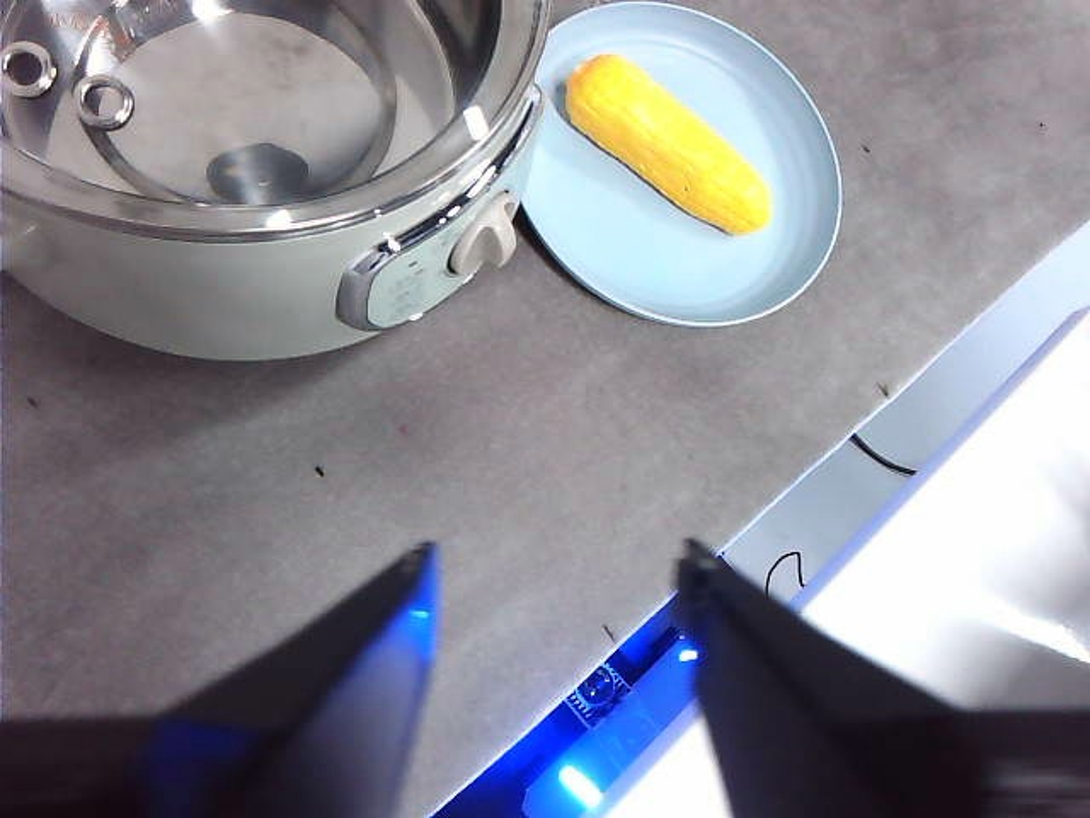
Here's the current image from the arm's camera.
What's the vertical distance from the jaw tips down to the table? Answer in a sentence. I'd estimate 9.5 inches.
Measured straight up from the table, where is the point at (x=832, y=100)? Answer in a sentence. Its height is 0.0 inches.
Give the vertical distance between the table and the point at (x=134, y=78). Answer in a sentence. Its height is 1.2 inches.
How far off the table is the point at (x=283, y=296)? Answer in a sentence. It's 3.6 inches up.
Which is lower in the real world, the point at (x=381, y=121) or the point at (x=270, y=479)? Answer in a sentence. The point at (x=270, y=479) is lower.
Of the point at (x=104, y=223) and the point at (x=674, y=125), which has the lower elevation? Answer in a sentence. It's the point at (x=674, y=125).
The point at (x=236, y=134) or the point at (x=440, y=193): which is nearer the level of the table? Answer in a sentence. The point at (x=236, y=134) is lower.
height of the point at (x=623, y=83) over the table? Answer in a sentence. Its height is 1.4 inches.
